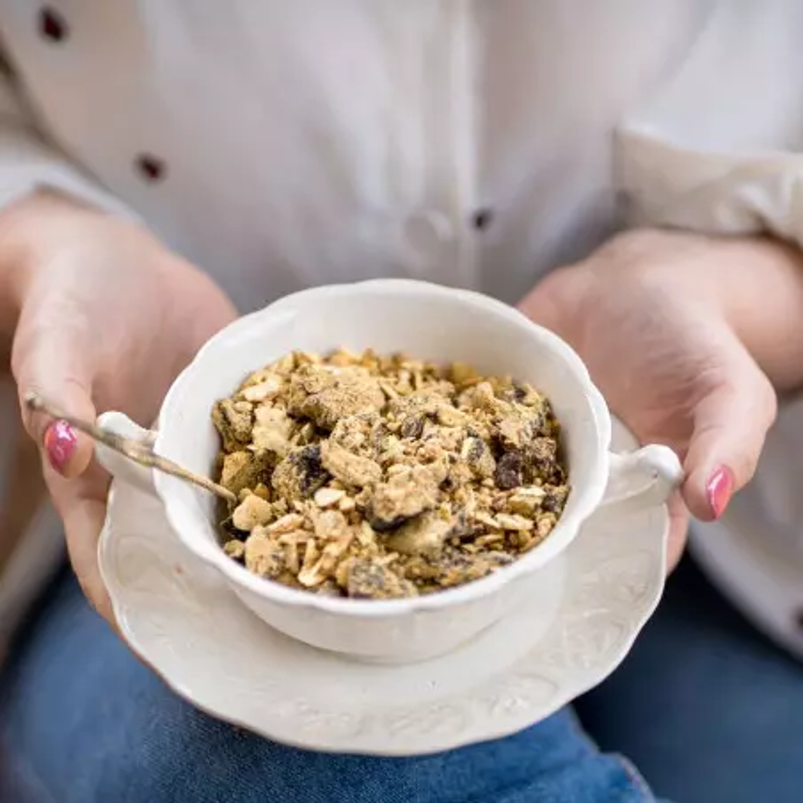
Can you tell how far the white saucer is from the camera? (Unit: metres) 0.477 m.
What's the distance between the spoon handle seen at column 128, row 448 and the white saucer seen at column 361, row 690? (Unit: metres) 0.090 m.
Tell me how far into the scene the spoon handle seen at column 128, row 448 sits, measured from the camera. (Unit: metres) 0.469 m.
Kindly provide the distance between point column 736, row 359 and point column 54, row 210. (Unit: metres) 0.242 m.
